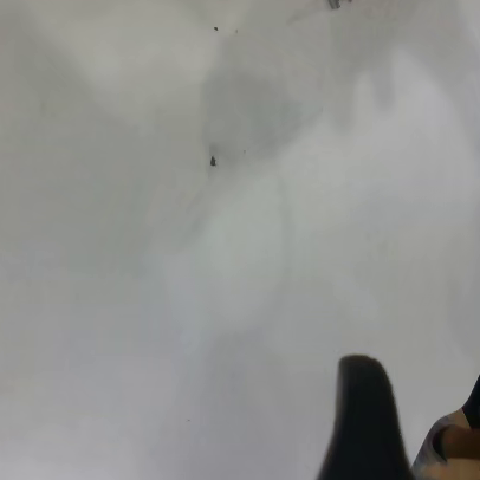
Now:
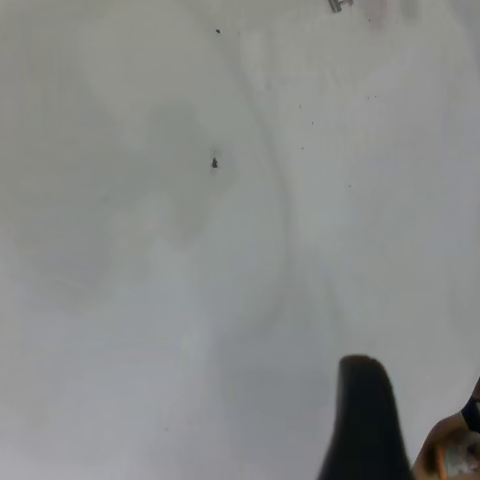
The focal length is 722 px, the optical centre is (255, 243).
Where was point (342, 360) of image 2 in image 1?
[341, 359]
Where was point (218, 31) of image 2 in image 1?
[216, 28]
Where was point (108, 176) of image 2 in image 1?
[106, 176]
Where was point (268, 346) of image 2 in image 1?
[268, 347]
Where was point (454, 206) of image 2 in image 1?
[452, 204]
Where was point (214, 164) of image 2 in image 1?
[213, 163]
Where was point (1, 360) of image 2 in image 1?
out of view
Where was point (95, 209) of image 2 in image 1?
[93, 210]
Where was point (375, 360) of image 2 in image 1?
[374, 360]
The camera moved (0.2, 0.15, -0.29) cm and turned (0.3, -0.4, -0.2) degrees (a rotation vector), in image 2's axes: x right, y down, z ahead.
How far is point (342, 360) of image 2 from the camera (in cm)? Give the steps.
In image 1: (341, 359)
Lens distortion: small
With the camera's turn undone = (341, 359) rotated by (-0.3, 0.4, 0.2) degrees = (346, 363)
Parallax in x = 346 - 342 = 4 px, too small to triangulate
Estimated depth ≈ 40.6 cm
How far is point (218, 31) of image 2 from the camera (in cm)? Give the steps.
In image 1: (216, 28)
Lens distortion: small
With the camera's turn undone = (216, 28) rotated by (-0.3, 0.4, 0.2) degrees = (222, 32)
Parallax in x = 222 - 218 = 4 px, too small to triangulate
Estimated depth ≈ 34.7 cm
